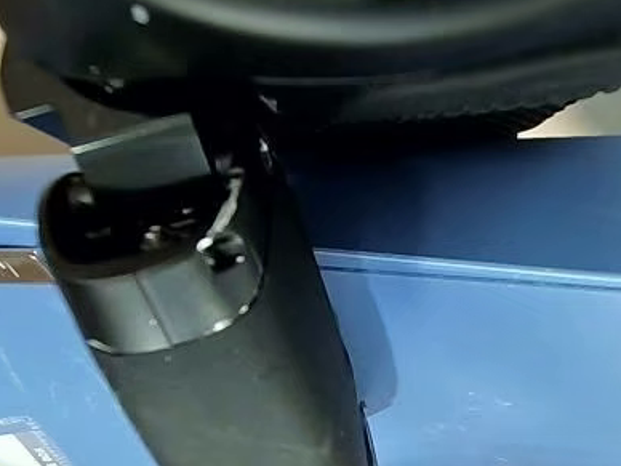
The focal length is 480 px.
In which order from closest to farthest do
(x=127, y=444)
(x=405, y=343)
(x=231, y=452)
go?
(x=231, y=452) < (x=405, y=343) < (x=127, y=444)

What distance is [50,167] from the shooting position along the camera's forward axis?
0.098m

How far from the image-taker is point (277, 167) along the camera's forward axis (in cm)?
6.8

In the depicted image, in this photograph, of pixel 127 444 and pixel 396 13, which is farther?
pixel 127 444

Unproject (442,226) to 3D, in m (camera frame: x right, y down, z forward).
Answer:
(0.026, -0.001, 0.096)

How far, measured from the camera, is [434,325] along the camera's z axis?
3.97 inches

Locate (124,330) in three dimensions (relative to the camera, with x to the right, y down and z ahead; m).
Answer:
(-0.023, 0.012, 0.061)

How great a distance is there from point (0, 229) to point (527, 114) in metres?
0.095

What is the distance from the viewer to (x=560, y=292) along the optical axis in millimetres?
94

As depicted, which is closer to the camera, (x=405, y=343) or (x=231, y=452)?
(x=231, y=452)

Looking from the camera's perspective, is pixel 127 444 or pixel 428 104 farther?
pixel 127 444

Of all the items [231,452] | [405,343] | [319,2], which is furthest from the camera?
[405,343]

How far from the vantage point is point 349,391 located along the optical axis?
8.2cm

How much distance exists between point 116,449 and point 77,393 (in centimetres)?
2.3

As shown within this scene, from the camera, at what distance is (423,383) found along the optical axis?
0.111 metres

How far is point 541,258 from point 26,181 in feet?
0.326

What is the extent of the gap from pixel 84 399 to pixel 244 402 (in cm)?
6.8

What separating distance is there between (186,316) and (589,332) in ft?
0.281

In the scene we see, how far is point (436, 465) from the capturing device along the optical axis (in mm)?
131

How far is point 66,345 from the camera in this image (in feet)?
0.357

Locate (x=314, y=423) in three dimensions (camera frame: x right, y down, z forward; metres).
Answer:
(0.001, 0.030, 0.074)

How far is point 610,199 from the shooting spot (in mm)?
101

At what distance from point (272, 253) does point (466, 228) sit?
4.9 cm
